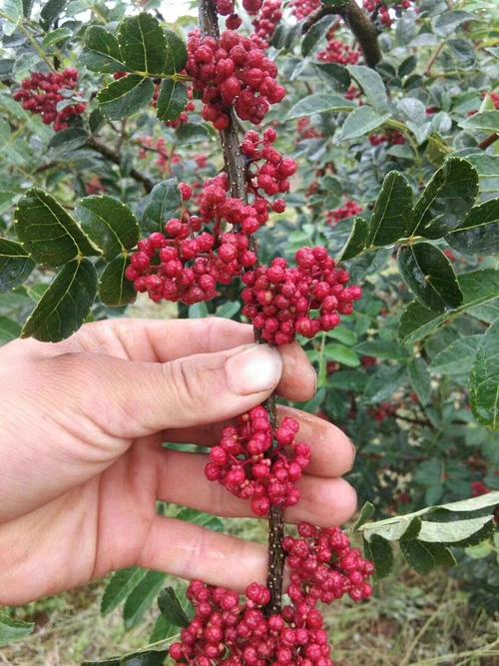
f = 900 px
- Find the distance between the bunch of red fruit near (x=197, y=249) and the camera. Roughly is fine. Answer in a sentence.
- Its depth is about 359 mm.
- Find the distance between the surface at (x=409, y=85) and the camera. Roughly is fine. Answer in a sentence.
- Its depth is about 520 mm.
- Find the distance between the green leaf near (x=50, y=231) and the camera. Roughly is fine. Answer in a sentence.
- Its depth is about 331 mm.
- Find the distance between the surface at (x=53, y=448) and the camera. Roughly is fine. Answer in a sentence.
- Its depth is about 421 mm.
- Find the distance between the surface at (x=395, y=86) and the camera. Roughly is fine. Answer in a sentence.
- Its depth is about 524 mm.
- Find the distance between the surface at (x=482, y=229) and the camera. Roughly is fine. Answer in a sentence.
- Its depth is about 360 mm.
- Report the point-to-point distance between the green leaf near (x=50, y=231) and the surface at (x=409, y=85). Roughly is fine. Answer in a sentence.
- My estimate is 272 mm.
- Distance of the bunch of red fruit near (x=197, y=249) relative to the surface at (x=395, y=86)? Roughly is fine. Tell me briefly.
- Just about 225 mm.
